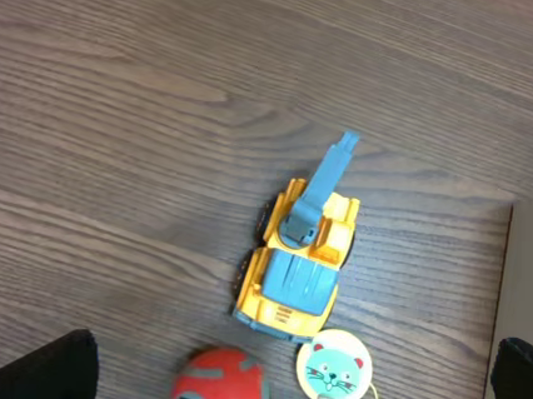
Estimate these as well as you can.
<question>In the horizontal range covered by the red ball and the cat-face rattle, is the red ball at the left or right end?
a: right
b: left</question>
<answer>b</answer>
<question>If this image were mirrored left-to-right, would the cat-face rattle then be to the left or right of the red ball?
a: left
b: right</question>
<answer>a</answer>
